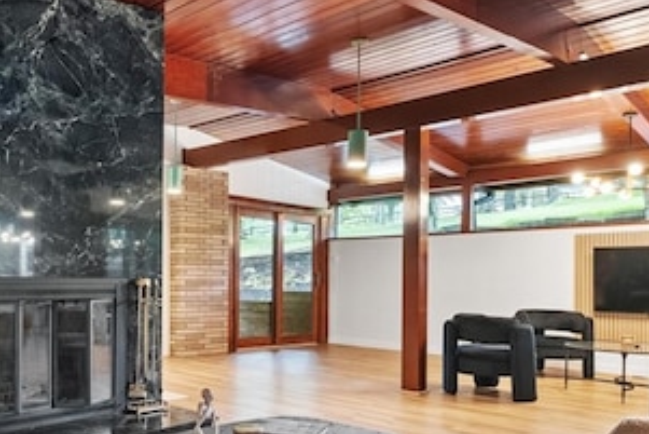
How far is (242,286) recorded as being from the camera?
9.58m

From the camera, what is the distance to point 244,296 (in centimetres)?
962

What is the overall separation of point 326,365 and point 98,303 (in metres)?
4.39

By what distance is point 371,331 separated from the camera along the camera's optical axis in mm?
10126

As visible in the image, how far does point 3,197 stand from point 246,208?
612 centimetres

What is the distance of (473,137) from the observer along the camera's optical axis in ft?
26.9

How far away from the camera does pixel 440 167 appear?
8.97m

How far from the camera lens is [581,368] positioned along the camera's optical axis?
780 cm

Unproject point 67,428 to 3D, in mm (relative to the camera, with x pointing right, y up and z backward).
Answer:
(-1474, -1212, -3561)

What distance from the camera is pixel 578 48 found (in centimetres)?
517

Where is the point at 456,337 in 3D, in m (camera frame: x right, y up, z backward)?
(1.19, -1.14, -6.27)

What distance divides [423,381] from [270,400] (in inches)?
60.4

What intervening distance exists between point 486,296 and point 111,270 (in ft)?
19.9

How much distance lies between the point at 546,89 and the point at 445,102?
0.95m

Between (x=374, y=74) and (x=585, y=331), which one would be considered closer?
(x=374, y=74)

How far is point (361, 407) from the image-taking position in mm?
5437

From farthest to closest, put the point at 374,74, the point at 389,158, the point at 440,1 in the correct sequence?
the point at 389,158 > the point at 374,74 > the point at 440,1

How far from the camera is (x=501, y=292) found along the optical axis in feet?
29.1

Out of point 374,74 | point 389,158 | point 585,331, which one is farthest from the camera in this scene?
point 389,158

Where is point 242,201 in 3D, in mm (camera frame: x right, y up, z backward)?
(-1207, 198, -9545)

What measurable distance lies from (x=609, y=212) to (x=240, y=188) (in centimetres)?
473

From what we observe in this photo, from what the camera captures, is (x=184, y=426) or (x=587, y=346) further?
(x=587, y=346)

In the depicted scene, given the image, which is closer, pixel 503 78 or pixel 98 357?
pixel 98 357
